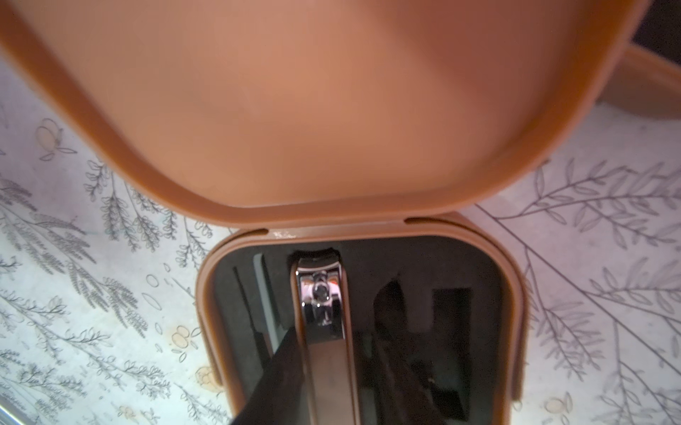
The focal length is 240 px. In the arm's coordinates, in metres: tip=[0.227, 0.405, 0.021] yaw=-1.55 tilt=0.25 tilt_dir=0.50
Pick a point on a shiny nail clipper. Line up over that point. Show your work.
Shiny nail clipper: pixel (320, 294)
Where the gripper would land: (338, 346)
Error right in the image ~ -0.005 m
Error up in the image ~ 0.024 m
Image right, in the arm's axes = (cos(yaw), sin(yaw)) = (cos(-1.55), sin(-1.55)) = (0.021, -1.000)
Image up, in the arm's axes = (-sin(yaw), cos(yaw)) = (1.000, 0.021)
Move = error right * image right + error up * image up = -0.005 * (0.021, -1.000) + 0.024 * (1.000, 0.021) = (0.024, 0.006) m
Goal = tip + move = (0.227, 0.405) + (0.024, 0.006) = (0.251, 0.411) m
Distance to move = sqrt(0.024**2 + 0.006**2) = 0.025 m
Lined up before moving (within 0.02 m)? 0.025 >= 0.02, so no
